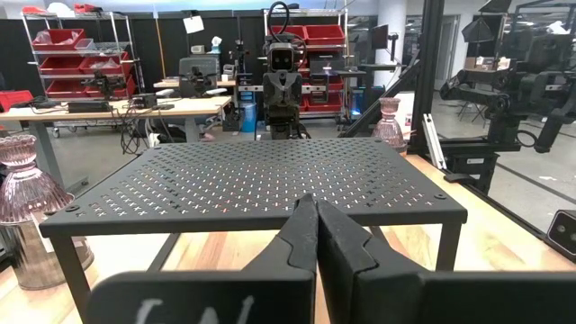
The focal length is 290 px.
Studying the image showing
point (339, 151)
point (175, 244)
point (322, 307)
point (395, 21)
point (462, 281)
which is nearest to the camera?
point (462, 281)

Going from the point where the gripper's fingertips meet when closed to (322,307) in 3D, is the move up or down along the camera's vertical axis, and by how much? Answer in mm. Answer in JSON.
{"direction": "down", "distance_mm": 131}

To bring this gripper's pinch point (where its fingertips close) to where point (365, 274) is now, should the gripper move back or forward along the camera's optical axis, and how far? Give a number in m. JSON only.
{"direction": "back", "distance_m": 0.052}

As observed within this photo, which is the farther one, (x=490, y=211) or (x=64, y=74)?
(x=64, y=74)

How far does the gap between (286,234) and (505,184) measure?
303.4 cm

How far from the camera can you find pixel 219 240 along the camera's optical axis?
0.424 meters

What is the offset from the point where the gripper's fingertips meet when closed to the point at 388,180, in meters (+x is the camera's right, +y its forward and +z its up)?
(0.081, 0.163, 0.005)

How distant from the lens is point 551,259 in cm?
36.7

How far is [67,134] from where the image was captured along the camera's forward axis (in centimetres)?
452.3

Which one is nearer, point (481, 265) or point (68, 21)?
point (481, 265)

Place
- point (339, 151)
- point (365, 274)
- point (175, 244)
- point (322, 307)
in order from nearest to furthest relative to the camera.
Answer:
point (365, 274), point (322, 307), point (339, 151), point (175, 244)

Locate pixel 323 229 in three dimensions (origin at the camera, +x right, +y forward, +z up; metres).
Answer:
(0.009, 0.084, -0.019)

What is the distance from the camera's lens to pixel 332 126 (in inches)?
174.67

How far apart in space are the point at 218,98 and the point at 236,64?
1991mm

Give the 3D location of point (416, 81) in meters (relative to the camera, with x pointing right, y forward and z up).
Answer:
(0.311, 0.718, 0.207)

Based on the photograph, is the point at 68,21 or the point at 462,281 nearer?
the point at 462,281

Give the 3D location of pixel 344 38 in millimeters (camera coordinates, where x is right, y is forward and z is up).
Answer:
(723, 3906, 1704)

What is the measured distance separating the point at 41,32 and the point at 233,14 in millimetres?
2526

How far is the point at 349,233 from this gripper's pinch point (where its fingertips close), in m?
0.033

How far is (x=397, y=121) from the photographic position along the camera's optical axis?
555mm

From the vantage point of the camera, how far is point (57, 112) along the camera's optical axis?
1977 millimetres

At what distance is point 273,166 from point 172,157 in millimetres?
126

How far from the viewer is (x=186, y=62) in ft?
10.138

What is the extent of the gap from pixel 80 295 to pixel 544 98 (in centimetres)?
84.1

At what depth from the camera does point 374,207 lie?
22.4 cm

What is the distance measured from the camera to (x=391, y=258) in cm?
6.3

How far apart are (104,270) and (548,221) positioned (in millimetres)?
2487
